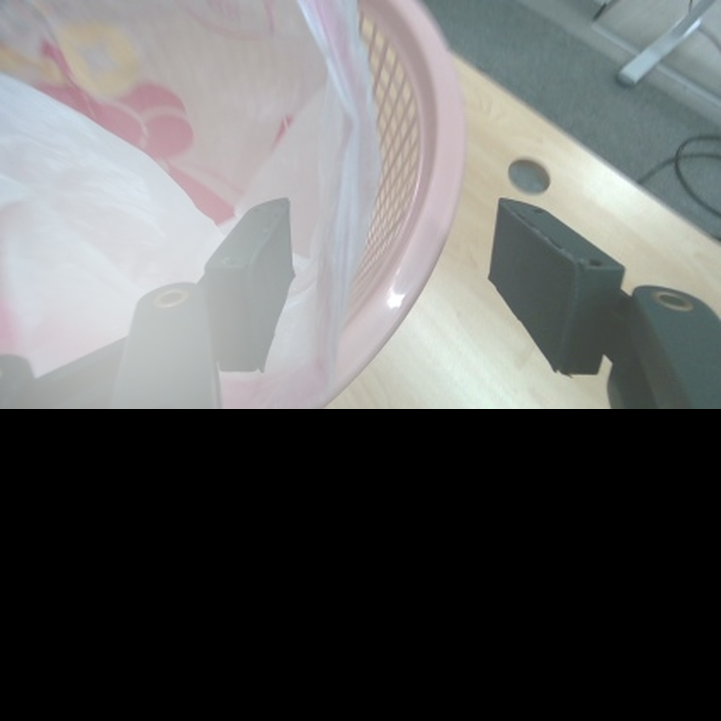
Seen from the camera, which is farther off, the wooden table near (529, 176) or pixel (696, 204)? Pixel (696, 204).
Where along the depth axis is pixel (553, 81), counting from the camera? ~1327 mm.
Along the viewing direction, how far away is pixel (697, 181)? ~1165 mm.
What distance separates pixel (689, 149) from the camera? ~1218 mm.
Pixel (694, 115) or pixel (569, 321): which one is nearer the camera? Pixel (569, 321).
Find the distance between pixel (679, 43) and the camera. ~1406 mm.
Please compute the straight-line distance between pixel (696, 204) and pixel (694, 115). ~377 mm.
